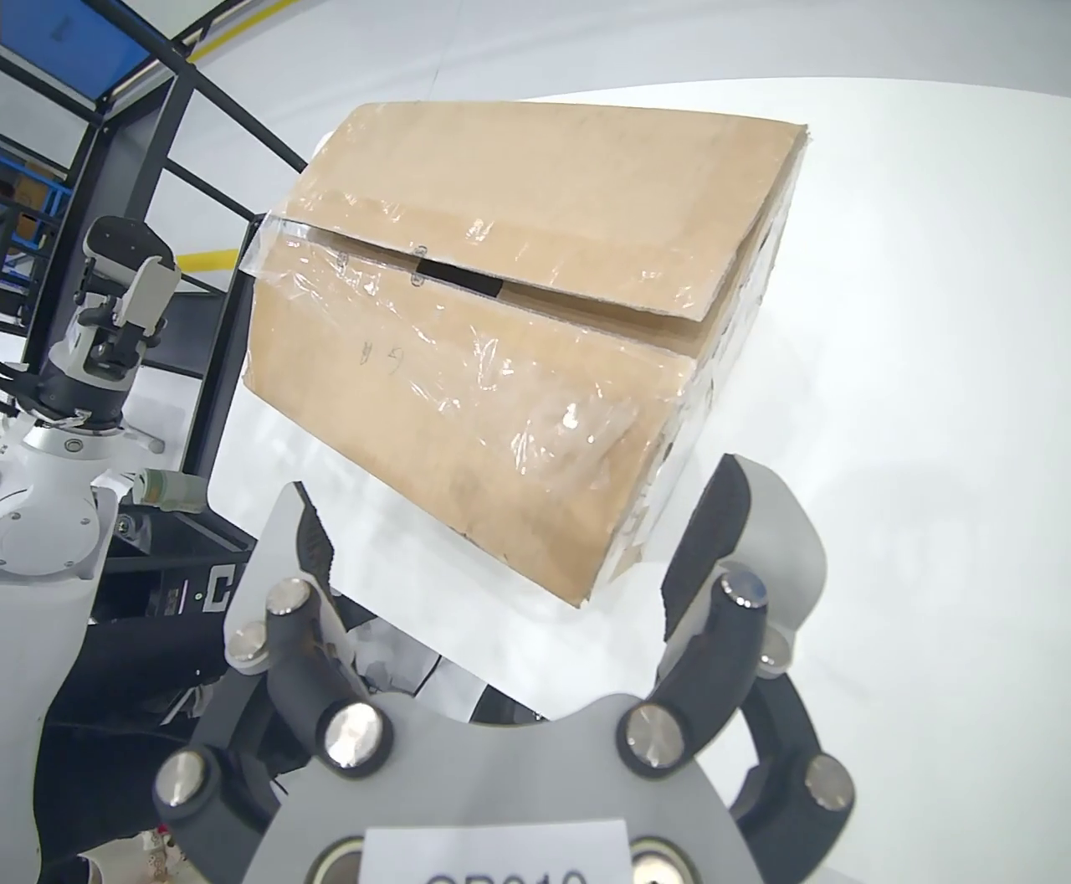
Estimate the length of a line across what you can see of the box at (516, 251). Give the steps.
Physical size ~ 24.9 cm
Opposite edges: (402, 494), (585, 106)
Size in the image = sqrt((585 - 402)**2 + (494 - 106)**2) = 429 px
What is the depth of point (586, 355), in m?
0.190
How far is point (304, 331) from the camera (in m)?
0.283
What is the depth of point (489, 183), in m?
0.228
